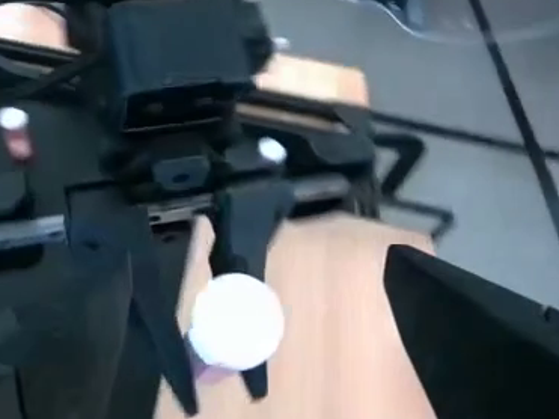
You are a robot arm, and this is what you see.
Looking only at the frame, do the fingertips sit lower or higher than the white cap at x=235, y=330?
higher
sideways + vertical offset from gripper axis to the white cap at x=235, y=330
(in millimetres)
3 millimetres left, 32 millimetres down
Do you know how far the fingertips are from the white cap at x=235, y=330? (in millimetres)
37 millimetres
